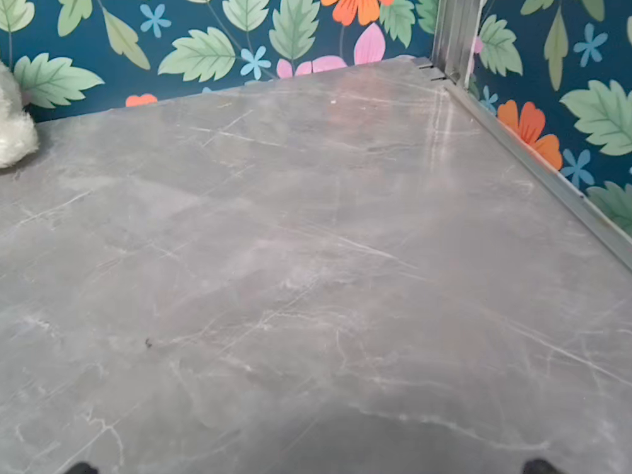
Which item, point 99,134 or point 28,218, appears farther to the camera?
point 99,134

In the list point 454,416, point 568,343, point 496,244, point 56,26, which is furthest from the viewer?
point 56,26

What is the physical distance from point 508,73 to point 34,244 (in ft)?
1.316

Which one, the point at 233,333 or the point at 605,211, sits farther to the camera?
the point at 605,211

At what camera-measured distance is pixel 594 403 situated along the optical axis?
0.645ft

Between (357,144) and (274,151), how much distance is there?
70 mm

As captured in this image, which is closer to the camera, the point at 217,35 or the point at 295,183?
the point at 295,183

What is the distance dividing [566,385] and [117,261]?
25.5cm

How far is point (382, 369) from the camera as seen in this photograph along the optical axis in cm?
20.9

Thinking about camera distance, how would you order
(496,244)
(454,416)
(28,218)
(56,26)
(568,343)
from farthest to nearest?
(56,26)
(28,218)
(496,244)
(568,343)
(454,416)

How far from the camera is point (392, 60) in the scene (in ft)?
1.587

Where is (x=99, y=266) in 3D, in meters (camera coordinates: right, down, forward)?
(-0.137, 0.017, 0.262)

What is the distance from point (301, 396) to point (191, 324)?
73mm

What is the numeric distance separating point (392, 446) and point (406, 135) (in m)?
0.254

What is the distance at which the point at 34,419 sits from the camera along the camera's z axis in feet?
0.638

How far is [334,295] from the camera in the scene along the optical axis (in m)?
0.242

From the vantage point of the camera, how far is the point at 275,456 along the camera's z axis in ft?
0.595

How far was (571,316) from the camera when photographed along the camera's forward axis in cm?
23.4

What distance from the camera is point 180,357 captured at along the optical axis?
0.216m

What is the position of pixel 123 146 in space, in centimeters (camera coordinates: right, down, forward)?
(-17.0, -7.5, 36.7)

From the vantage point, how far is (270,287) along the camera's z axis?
0.809 ft

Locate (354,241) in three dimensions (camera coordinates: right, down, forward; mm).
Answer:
(24, 3, 273)

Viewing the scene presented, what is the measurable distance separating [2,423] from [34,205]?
6.50 inches
